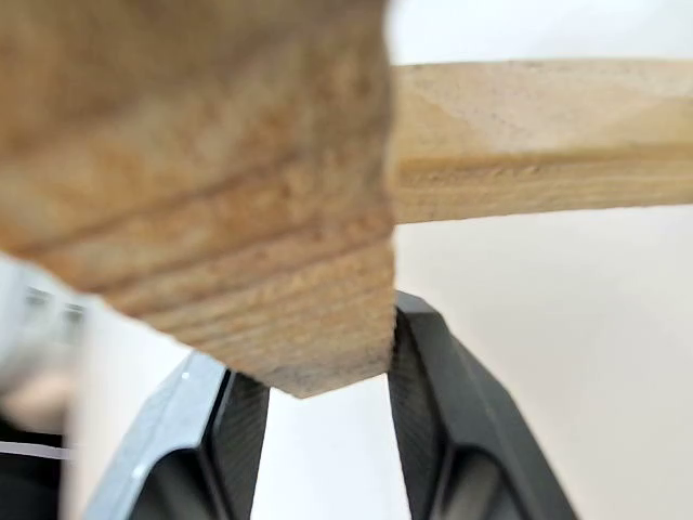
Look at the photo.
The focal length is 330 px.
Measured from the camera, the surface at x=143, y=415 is 60mm away.
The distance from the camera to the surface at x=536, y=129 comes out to 61mm.
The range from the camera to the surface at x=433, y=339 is 66mm.
